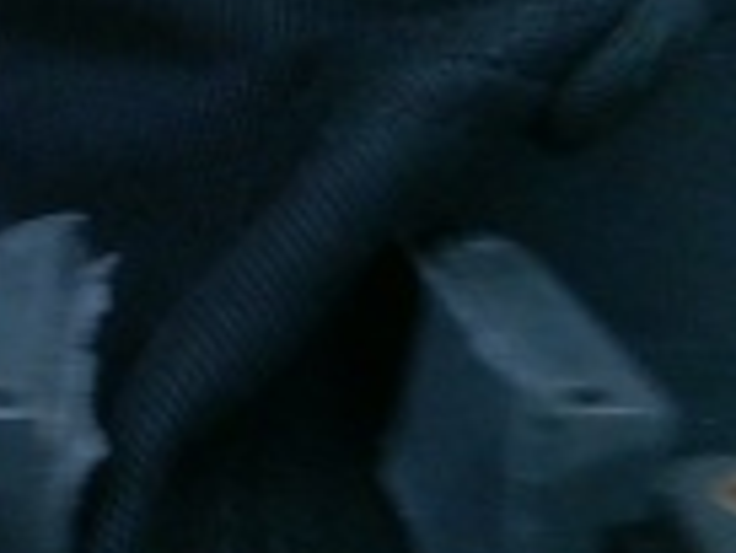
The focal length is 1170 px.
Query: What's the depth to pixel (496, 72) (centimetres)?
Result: 10 centimetres from the camera.
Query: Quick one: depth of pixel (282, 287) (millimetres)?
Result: Pixel (282, 287) sits about 96 millimetres away.
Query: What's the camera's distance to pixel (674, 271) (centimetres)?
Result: It's roughly 14 centimetres from the lens.
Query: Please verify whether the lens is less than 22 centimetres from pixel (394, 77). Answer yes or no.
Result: yes
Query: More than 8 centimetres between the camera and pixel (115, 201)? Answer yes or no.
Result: yes
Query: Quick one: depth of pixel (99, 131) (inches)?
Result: Its depth is about 4 inches.
